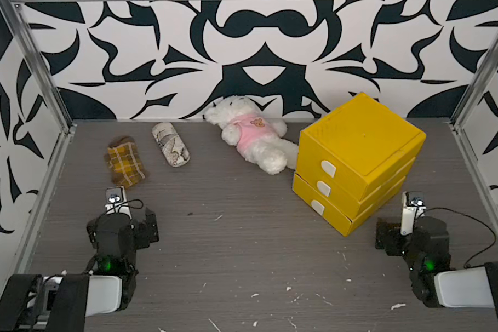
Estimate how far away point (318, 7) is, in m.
1.003
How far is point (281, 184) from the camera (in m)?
1.078
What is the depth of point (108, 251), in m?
0.725
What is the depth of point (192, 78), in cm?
115.8
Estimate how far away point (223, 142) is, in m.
1.063
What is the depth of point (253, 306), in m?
0.891
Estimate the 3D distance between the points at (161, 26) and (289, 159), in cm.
45.9
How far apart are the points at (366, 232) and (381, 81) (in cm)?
44.7
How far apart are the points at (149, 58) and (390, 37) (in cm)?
63.1
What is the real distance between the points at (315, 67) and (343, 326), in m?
0.662
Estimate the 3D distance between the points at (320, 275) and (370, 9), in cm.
64.7
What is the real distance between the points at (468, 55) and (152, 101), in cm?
88.0
